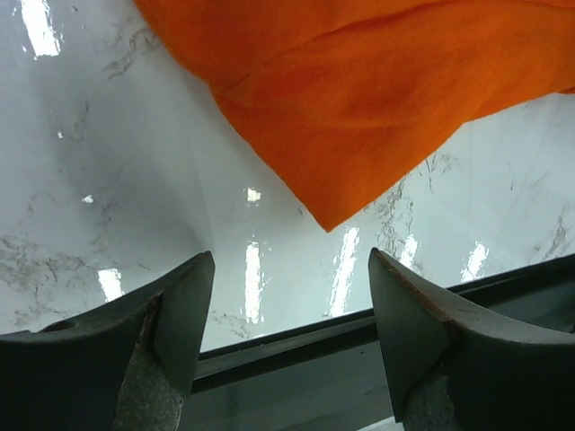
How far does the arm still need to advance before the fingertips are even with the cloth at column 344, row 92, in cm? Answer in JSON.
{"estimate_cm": 2.9}
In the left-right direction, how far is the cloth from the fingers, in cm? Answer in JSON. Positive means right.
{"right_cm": 2.0}
